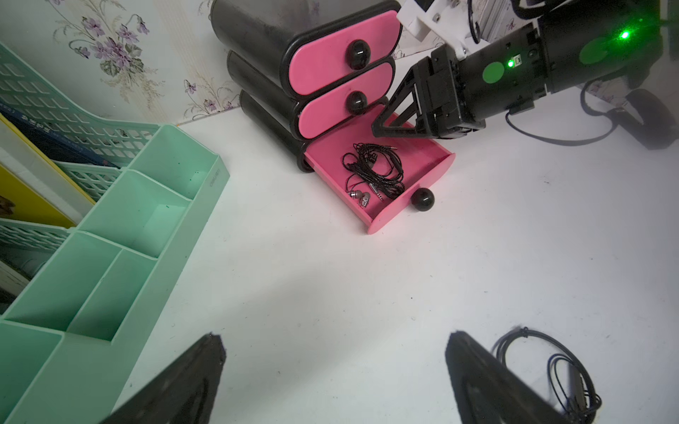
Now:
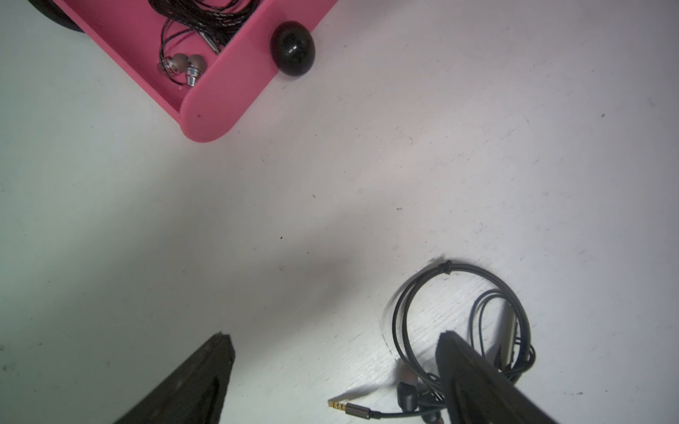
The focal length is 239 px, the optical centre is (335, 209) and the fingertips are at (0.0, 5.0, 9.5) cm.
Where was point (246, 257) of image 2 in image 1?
[388, 308]
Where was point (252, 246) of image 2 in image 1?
[392, 300]
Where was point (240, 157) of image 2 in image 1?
[384, 246]
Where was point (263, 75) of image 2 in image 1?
[402, 207]
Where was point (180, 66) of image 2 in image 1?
[358, 195]
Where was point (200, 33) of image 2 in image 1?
[369, 183]
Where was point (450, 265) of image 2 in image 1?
[527, 331]
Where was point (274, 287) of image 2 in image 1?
[408, 331]
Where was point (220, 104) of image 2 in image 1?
[383, 218]
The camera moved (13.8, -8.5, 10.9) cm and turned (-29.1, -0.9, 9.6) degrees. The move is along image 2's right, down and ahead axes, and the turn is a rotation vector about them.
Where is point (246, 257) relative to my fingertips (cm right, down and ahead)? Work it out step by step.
Same point in image 1: (388, 308)
Lens distortion: small
Without the rotation = (388, 308) rotated by (29.1, 0.9, -9.6) degrees = (394, 172)
Parallax in x = 394 - 246 = 148 px
Pixels from centre = 394 - 335 = 59 px
Depth = (focal length * move right - pixels from centre * move ahead) / parallax = (239 * 13.8 - 59 * 10.9) / 148 = (3298.2 - 643.1) / 148 = 2655.1 / 148 = 17.9 cm
Right of the camera ≈ -6.7 cm
Down from the camera ≈ 3.4 cm
Offset = (right, down, depth) - fingertips = (-6.7, 3.4, 17.9) - (0.0, 5.0, 9.5) = (-6.7, -1.6, 8.4) cm
Is that point where the fingertips would close? no
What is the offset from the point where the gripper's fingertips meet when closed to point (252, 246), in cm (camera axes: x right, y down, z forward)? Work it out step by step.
Same point in image 1: (392, 300)
Lens distortion: small
Without the rotation = (392, 300) rotated by (29.1, 0.9, -9.6) degrees = (397, 164)
Parallax in x = 397 - 252 = 145 px
Pixels from centre = 397 - 335 = 62 px
Depth = (focal length * move right - pixels from centre * move ahead) / parallax = (239 * 13.8 - 62 * 10.9) / 145 = (3298.2 - 675.8) / 145 = 2622.4 / 145 = 18.1 cm
Right of the camera ≈ -6.3 cm
Down from the camera ≈ 2.6 cm
Offset = (right, down, depth) - fingertips = (-6.3, 2.6, 18.1) - (0.0, 5.0, 9.5) = (-6.3, -2.4, 8.6) cm
Is that point where the fingertips would close? no
